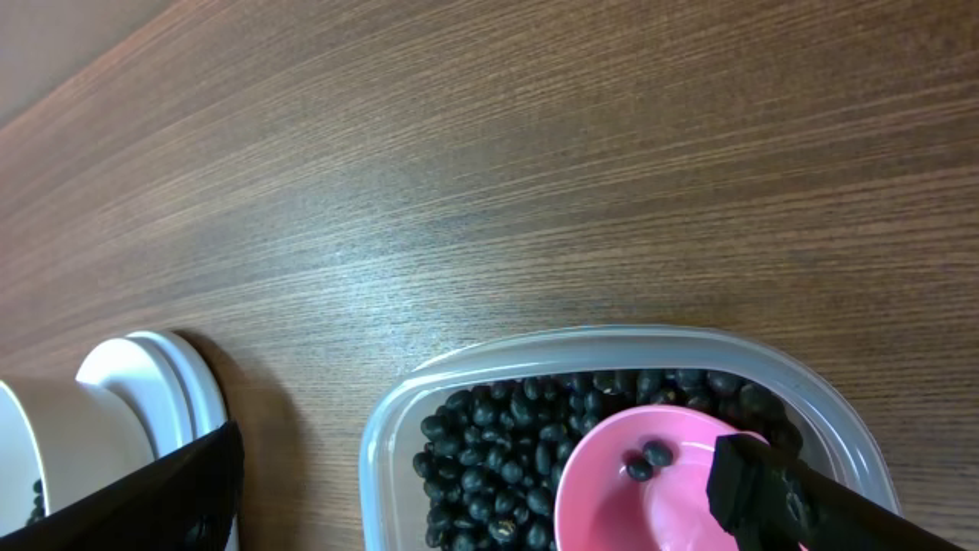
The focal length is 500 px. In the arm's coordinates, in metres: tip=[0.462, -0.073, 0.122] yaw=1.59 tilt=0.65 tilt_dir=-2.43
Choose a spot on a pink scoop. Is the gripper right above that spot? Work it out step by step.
Pink scoop: pixel (620, 513)
Going straight down, the gripper lands at: (604, 379)
Offset right in the picture ≈ 0.007 m
Offset up in the picture ≈ -0.046 m
Picture right, in the arm's axes = (cos(yaw), sin(yaw)) = (cos(1.59), sin(1.59)) = (-0.019, 1.000)
Picture up, in the arm's axes = (-sin(yaw), cos(yaw)) = (-1.000, -0.019)
Move = offset right * picture right + offset up * picture up = 0.007 * (-0.019, 1.000) + (-0.046) * (-1.000, -0.019) = (0.046, 0.008) m
Goal = tip + move = (0.462, -0.073) + (0.046, 0.008) = (0.508, -0.065) m
Length of the move = sqrt(0.046^2 + 0.008^2) = 0.047 m
Lined up (within 0.02 m)? 0.047 >= 0.02, so no
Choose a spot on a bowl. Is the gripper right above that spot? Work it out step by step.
Bowl: pixel (72, 436)
Going straight down, the gripper lands at: (604, 379)
Offset right in the picture ≈ -0.272 m
Offset up in the picture ≈ -0.045 m
Picture right, in the arm's axes = (cos(yaw), sin(yaw)) = (cos(1.59), sin(1.59)) = (-0.019, 1.000)
Picture up, in the arm's axes = (-sin(yaw), cos(yaw)) = (-1.000, -0.019)
Move = offset right * picture right + offset up * picture up = -0.272 * (-0.019, 1.000) + (-0.045) * (-1.000, -0.019) = (0.050, -0.271) m
Goal = tip + move = (0.462, -0.073) + (0.050, -0.271) = (0.512, -0.344) m
Length of the move = sqrt(0.050^2 + (-0.271)^2) = 0.276 m
Lined up (within 0.02 m)? 0.276 >= 0.02, so no
